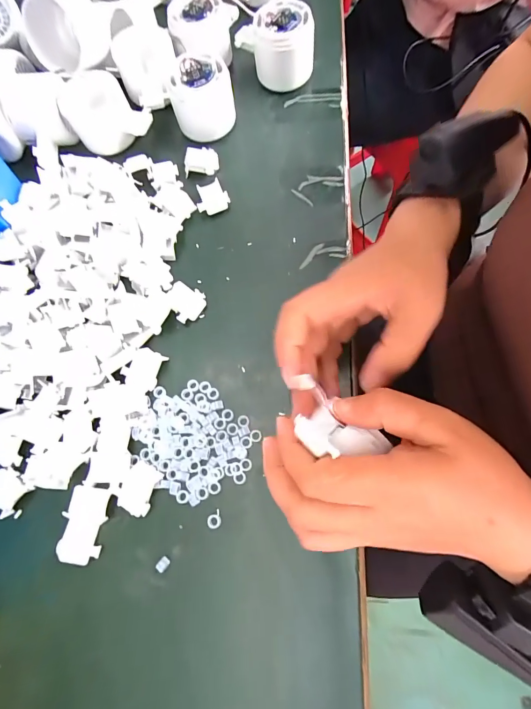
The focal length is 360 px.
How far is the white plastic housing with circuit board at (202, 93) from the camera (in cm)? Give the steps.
Endpoints: (203, 54), (203, 144)
Actual size ~ 8.6 cm
Apparent size = 144 - 54 = 90 px
Distance from the camera = focal length * actual size / apparent size = 360 * 8.6 / 90 = 34.4 cm
